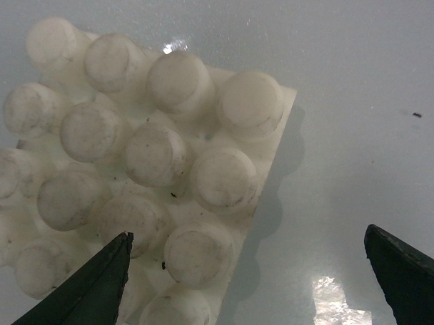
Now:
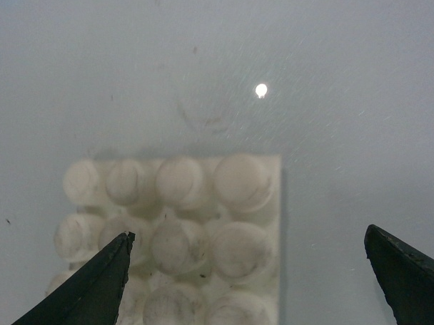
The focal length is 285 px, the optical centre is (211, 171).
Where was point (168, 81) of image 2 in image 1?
out of view
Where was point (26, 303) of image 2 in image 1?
out of view
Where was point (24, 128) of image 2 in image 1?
out of view
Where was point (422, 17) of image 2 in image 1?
out of view
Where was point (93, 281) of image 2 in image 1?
on the gripper
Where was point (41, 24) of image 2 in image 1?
out of view
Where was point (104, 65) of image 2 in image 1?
out of view
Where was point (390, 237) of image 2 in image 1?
on the gripper
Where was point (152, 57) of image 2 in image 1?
out of view
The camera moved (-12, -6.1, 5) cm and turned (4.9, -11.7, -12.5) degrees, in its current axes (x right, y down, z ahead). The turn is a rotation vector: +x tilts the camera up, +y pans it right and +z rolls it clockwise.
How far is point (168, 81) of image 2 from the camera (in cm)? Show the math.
Match in image 1: out of view, so can't triangulate
Depth ≈ 18.6 cm
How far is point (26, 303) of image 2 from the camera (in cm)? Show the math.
Match in image 1: out of view, so can't triangulate
Depth ≈ 19.3 cm
